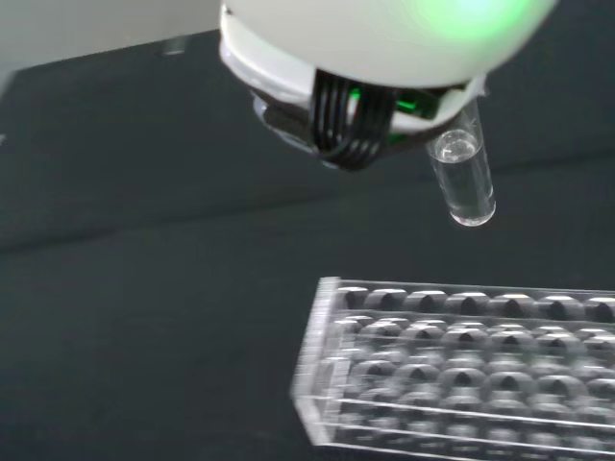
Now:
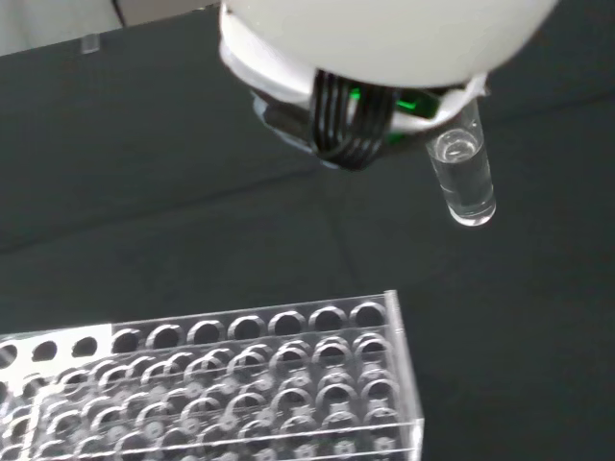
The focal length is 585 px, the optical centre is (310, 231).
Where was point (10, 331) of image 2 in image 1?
[325, 273]
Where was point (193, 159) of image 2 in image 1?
[494, 125]
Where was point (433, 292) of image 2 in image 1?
out of view
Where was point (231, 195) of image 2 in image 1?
[540, 166]
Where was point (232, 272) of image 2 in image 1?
[549, 246]
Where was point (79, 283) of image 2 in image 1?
[386, 237]
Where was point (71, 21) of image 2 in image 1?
out of view
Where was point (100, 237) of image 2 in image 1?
[403, 195]
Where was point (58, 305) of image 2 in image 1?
[368, 255]
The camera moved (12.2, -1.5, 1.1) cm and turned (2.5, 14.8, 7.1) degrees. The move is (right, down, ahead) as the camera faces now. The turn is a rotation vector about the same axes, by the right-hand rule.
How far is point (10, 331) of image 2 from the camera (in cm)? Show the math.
Match in image 1: (325, 273)
Lens distortion: small
With the camera's turn undone = (325, 273) rotated by (-2.5, -14.8, -7.1) degrees = (178, 308)
Disparity in x = 178 - 10 = 168 px
Pixels from centre = 178 - 310 = -132 px
Depth = (focal length · move right - pixels from centre · move ahead) / disparity = (585 · 12.2 - (-132) · 1.1) / 168 = (7137 - (-145.2)) / 168 = 7282.2 / 168 = 43.3 cm
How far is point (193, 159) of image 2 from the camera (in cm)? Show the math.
Match in image 1: (494, 125)
Lens distortion: small
With the camera's turn undone = (494, 125) rotated by (-2.5, -14.8, -7.1) degrees = (325, 143)
Disparity in x = 325 - 193 = 132 px
Pixels from centre = 325 - 310 = 15 px
Depth = (focal length · move right - pixels from centre · move ahead) / disparity = (585 · 12.2 - 15 · 1.1) / 132 = (7137 - 16.5) / 132 = 7120.5 / 132 = 53.9 cm
